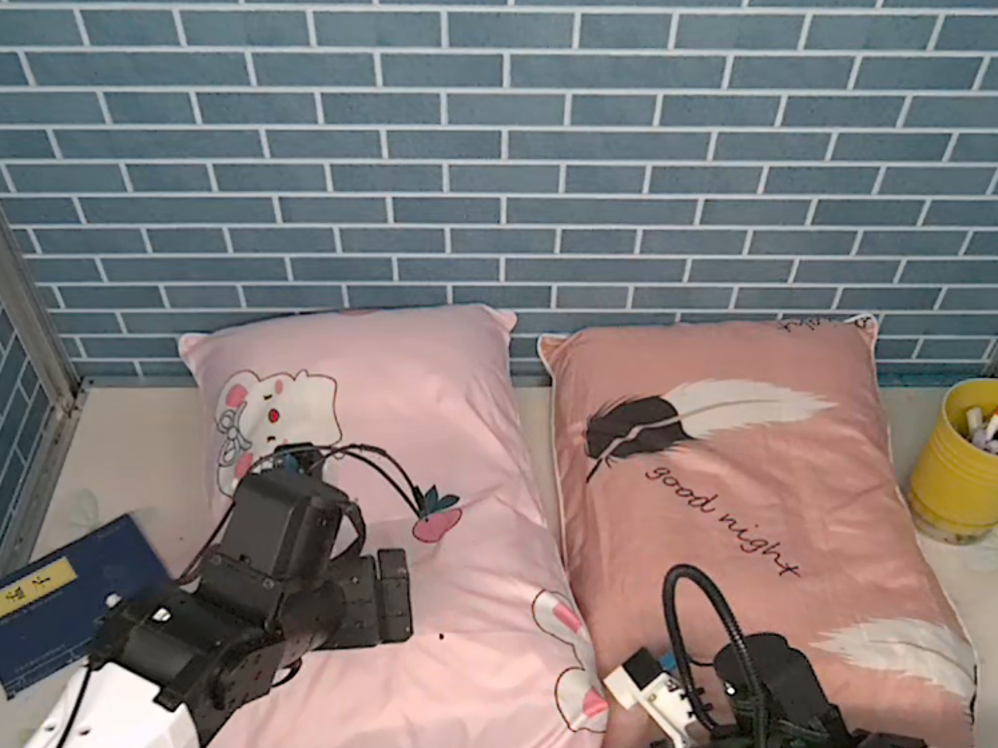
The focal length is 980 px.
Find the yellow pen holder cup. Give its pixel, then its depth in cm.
(983, 448), 99.4 cm
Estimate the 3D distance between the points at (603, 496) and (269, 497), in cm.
53.7
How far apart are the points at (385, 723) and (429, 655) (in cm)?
6.9
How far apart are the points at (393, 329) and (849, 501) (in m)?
0.542
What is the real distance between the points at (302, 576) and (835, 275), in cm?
81.1
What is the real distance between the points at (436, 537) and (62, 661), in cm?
39.8
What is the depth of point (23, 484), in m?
1.188
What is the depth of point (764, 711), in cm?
68.5
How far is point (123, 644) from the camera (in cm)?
52.0
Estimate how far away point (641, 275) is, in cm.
114.5
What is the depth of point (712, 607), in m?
0.690
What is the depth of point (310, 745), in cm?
82.0
